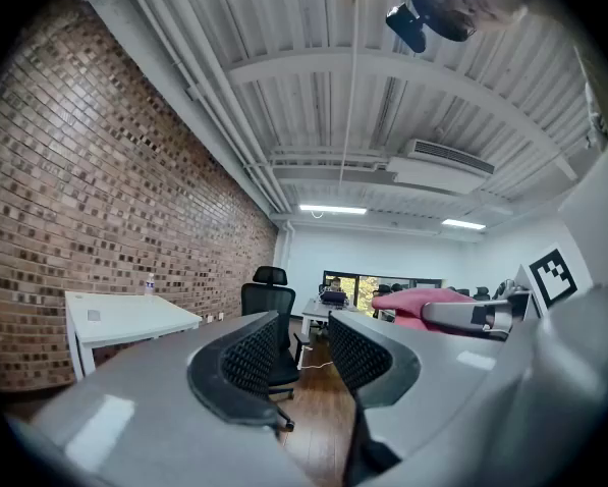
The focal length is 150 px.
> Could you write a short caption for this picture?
A robot gripper's view of an office with a brick wall, a desk chair and a white table.
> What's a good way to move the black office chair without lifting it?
Hold the backrest and roll it gently.
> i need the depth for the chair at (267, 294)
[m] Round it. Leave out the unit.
1.4
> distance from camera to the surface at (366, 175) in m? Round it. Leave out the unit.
2.1
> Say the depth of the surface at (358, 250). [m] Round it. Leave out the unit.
3.7
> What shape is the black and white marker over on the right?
It looks like a square, slightly tilted by the viewing angle.
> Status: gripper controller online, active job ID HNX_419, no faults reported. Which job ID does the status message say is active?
HNX_419
